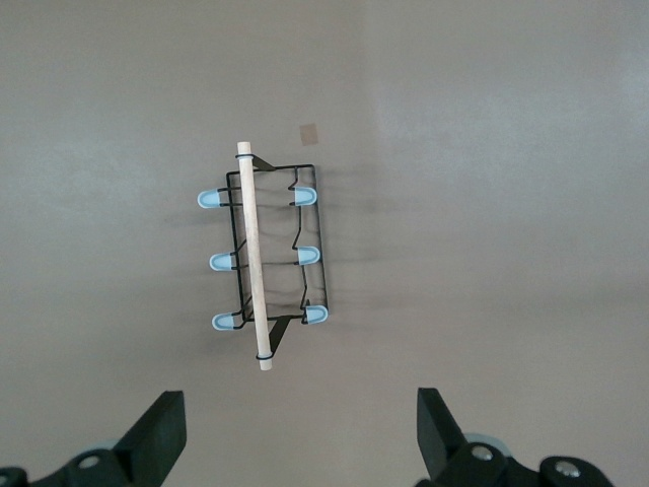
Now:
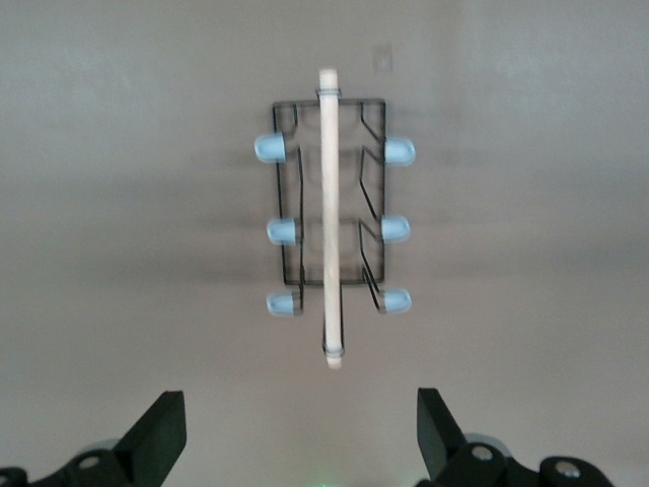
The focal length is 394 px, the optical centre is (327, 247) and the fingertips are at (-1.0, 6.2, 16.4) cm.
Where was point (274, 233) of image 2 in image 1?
[215, 265]
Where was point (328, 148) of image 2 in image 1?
[246, 193]
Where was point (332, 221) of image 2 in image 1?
[253, 249]
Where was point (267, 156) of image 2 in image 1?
[206, 204]
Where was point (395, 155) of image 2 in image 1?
[303, 199]
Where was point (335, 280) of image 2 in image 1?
[260, 296]
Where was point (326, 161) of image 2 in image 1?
[245, 203]
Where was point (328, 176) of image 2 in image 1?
[247, 213]
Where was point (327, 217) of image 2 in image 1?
[249, 246]
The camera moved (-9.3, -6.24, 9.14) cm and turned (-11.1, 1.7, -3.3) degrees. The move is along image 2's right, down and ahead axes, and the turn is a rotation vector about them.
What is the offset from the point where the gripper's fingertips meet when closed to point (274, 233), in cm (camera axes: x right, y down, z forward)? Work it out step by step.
Match in image 1: (215, 265)
Lens distortion: small
Corrected for the turn = (215, 265) rotated by (11.1, -1.7, 3.3) degrees = (202, 181)
Disparity in x = 202 − 274 = -72 px
Pixels from centre = 202 − 327 = -125 px
Depth = (focal length × move right − pixels from centre × move ahead) ÷ disparity = (394 × (-9.3) − (-125) × 9.14) ÷ (-72) = (-3664.2 − (-1142.5)) ÷ (-72) = -2521.7 ÷ (-72) = 35.0 cm
Right of the camera = (x − centre x) × depth ÷ focal length = (274 − 327) × 35.0 ÷ 394 = -4.7 cm
Down from the camera = (y − centre y) × depth ÷ focal length = (233 − 247) × 35.0 ÷ 394 = -1.2 cm
From the fingertips = (right, down, depth) − fingertips = (-4.7, -1.2, 35.0) − (-1.0, 6.2, 16.4) = (-3.7, -7.4, 18.6) cm
Between the fingers? no
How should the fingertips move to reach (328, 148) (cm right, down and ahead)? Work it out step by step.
Match in image 1: (246, 193)
Lens distortion: small
Corrected for the turn = (246, 193) rotated by (11.1, -1.7, 3.3) degrees = (235, 106)
Disparity in x = 235 − 328 = -93 px
Pixels from centre = 235 − 327 = -92 px
Depth = (focal length × move right − pixels from centre × move ahead) ÷ disparity = (394 × (-9.3) − (-92) × 9.14) ÷ (-93) = (-3664.2 − (-840.88)) ÷ (-93) = -2823.32 ÷ (-93) = 30.4 cm
Right of the camera = (x − centre x) × depth ÷ focal length = (328 − 327) × 30.4 ÷ 394 = 0.1 cm
Down from the camera = (y − centre y) × depth ÷ focal length = (148 − 247) × 30.4 ÷ 394 = -7.6 cm
From the fingertips = (right, down, depth) − fingertips = (0.1, -7.6, 30.4) − (-1.0, 6.2, 16.4) = (1.1, -13.8, 14.0) cm
Between the fingers? no
